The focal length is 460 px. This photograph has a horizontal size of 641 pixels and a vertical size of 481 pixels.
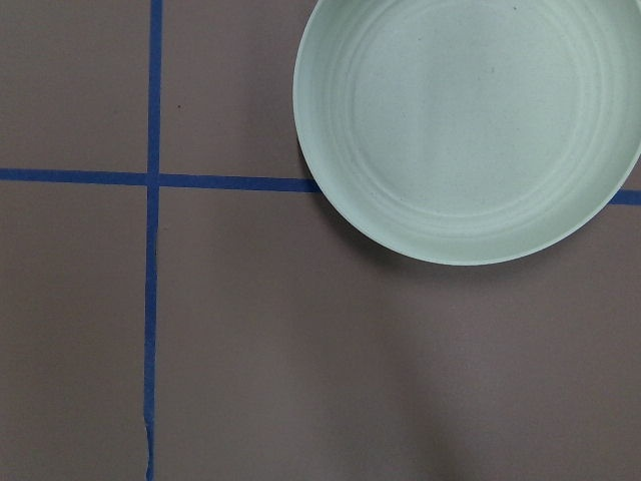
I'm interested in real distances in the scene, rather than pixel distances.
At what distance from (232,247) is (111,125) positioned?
0.459 feet

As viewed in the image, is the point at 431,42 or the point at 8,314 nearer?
the point at 431,42

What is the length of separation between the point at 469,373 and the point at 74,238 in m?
0.336

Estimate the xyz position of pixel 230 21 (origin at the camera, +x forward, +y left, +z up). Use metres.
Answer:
(0.352, 0.069, 0.166)

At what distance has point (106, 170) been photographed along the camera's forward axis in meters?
0.378

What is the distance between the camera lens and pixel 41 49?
37.7 cm

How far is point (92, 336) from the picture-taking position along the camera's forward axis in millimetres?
392

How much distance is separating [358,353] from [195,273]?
0.144 metres

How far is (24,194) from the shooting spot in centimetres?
39.1

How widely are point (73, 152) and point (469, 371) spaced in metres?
0.360

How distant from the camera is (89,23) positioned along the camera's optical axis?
1.211ft

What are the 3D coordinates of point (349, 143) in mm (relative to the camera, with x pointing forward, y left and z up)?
(336, -21, 69)

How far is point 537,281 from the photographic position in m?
0.335

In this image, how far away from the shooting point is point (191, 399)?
1.257ft

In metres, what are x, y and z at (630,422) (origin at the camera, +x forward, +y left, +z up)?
(0.333, -0.225, -0.133)

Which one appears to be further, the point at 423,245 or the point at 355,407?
the point at 355,407

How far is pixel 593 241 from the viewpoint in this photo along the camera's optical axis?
12.86 inches

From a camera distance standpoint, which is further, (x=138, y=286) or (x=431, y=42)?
(x=138, y=286)

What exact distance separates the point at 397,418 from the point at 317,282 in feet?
0.401

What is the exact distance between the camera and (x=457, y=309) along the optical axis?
13.59 inches

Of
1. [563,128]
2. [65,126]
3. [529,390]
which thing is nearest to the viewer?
[563,128]

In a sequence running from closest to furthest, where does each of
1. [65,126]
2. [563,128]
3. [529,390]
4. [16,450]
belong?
[563,128]
[529,390]
[65,126]
[16,450]

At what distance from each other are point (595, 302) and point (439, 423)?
14.5 centimetres
